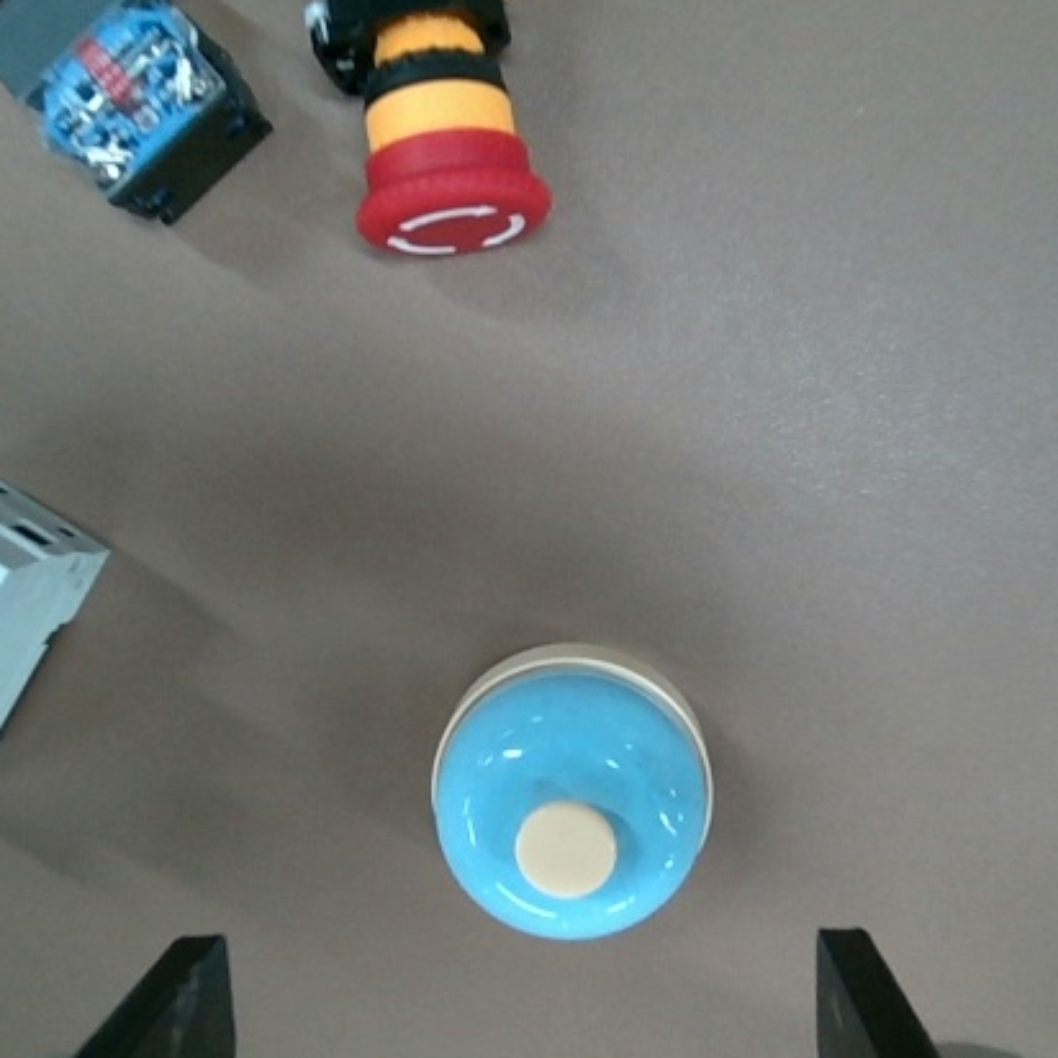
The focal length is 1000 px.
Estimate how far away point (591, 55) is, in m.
0.21
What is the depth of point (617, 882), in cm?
19.8
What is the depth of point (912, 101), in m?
0.21
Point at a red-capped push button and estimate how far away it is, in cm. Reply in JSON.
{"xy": [448, 191], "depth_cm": 18.2}
